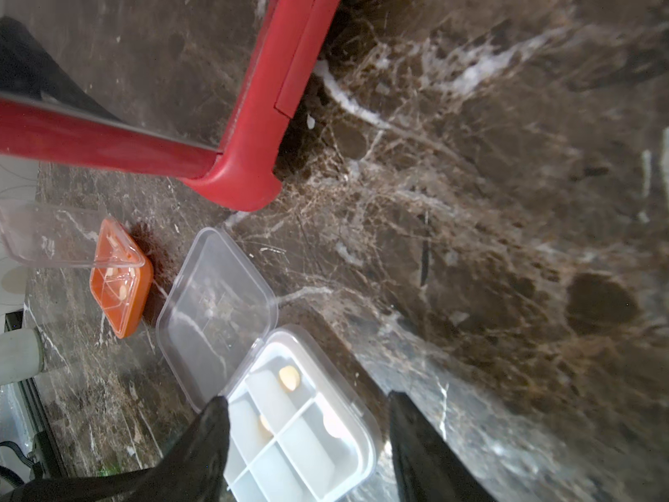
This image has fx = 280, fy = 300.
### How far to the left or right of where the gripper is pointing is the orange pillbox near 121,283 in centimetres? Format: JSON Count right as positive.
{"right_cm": -14.3}

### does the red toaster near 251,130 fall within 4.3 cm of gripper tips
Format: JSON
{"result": false}

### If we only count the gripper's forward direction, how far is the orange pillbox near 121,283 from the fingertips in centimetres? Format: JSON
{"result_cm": 11.5}

